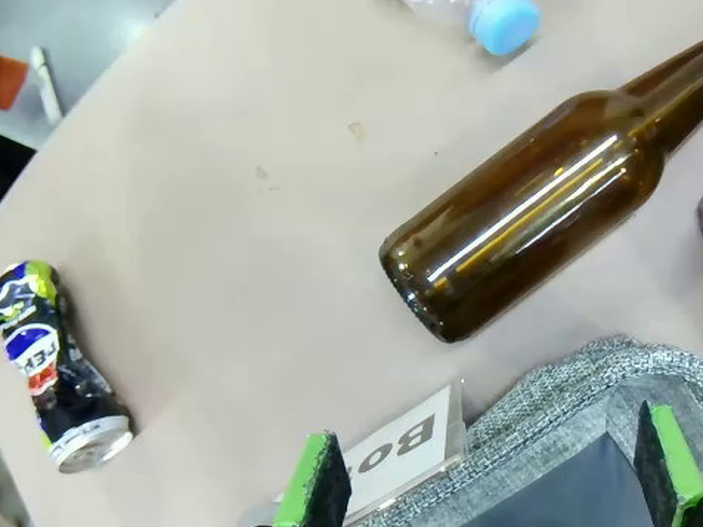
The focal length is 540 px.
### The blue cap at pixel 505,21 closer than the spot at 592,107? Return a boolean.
false

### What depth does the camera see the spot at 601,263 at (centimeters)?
about 22.3 cm

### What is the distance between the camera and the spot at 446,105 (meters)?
about 0.257 m

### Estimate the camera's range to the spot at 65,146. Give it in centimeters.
about 34.6 cm

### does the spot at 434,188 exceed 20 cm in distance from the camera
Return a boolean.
true

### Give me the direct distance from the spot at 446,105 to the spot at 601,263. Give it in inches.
about 4.2 in

